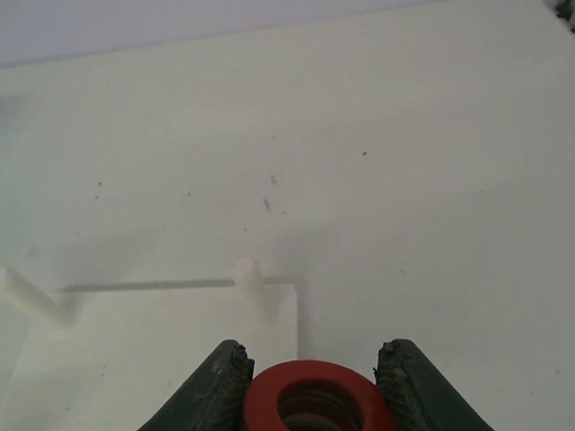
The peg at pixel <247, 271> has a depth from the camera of 28 centimetres.
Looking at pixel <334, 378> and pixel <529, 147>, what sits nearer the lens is pixel <334, 378>.
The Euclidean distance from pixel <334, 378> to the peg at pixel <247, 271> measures 21 centimetres.
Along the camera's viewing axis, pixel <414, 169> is 33 centimetres out.
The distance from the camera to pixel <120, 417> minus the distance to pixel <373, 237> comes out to -6 centimetres.
